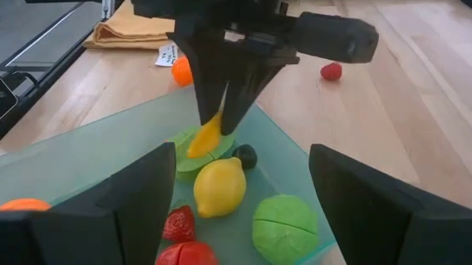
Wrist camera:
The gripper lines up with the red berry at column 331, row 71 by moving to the right.
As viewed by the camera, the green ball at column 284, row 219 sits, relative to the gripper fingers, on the right.
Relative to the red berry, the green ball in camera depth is closer.
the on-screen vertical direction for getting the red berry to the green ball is down
